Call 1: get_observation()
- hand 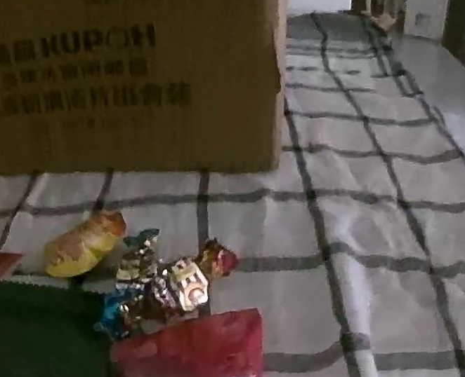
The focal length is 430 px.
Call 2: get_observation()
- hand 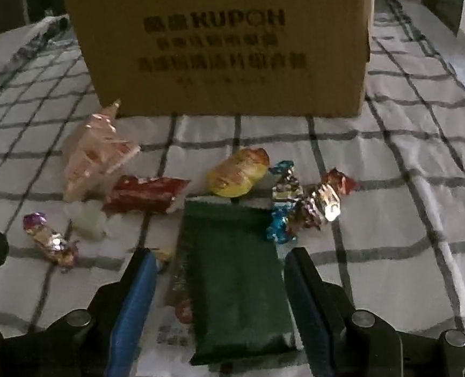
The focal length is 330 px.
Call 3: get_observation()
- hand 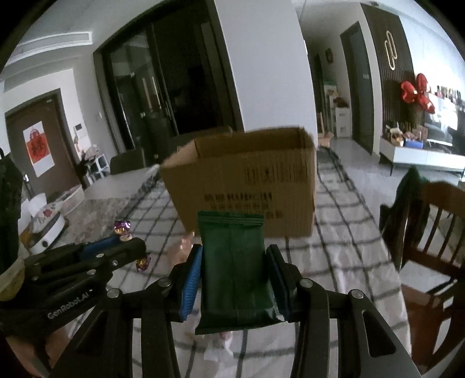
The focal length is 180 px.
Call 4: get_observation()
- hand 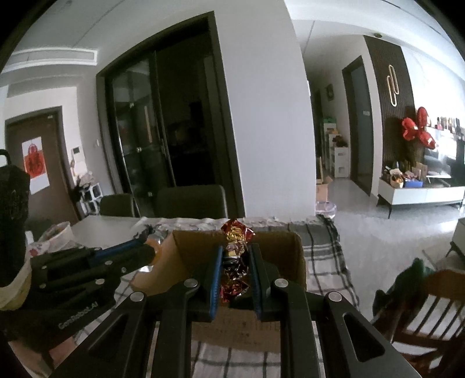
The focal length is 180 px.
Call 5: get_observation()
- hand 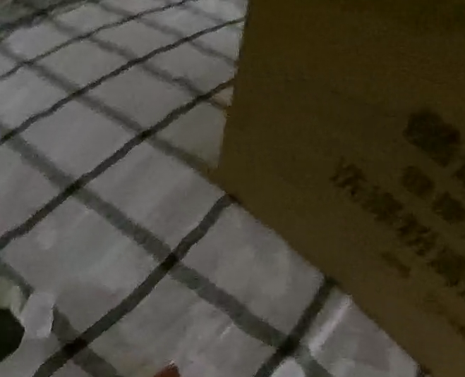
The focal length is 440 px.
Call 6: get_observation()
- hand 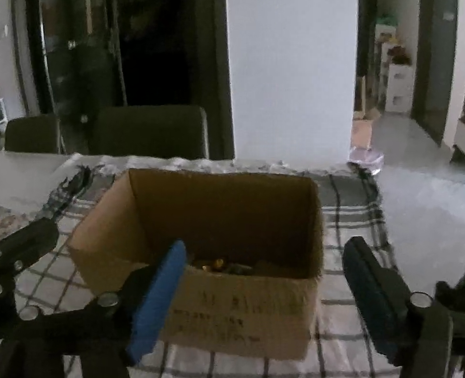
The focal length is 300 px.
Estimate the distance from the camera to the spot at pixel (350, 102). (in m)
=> 1.280
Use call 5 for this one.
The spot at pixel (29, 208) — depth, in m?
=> 0.182
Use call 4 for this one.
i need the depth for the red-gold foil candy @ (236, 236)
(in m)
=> 0.133
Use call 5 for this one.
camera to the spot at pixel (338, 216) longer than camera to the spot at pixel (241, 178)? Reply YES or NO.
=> NO
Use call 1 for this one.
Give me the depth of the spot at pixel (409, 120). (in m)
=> 0.314
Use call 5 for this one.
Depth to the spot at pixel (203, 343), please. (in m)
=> 0.151
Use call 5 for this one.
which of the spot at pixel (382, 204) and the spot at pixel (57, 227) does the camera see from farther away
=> spot at pixel (57, 227)
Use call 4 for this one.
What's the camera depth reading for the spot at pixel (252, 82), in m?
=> 1.090
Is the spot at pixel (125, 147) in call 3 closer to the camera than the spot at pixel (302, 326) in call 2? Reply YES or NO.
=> NO
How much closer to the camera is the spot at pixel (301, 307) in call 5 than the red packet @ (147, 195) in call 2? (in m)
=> 0.031
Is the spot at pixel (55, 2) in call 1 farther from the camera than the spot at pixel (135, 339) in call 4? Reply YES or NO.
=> YES
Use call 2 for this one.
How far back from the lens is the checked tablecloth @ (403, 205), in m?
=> 0.191
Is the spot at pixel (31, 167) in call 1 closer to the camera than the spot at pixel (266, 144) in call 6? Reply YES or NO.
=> YES
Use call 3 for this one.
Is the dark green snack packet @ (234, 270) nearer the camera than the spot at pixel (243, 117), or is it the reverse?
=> dark green snack packet @ (234, 270)
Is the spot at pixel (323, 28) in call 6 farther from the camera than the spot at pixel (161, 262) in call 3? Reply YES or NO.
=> YES
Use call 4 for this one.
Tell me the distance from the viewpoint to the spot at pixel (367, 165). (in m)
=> 2.218
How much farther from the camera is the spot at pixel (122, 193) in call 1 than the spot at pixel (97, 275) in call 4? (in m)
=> 0.163
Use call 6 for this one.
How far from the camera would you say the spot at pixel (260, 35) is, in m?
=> 1.197
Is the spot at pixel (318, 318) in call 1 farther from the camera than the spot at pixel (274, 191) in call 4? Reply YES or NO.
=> NO
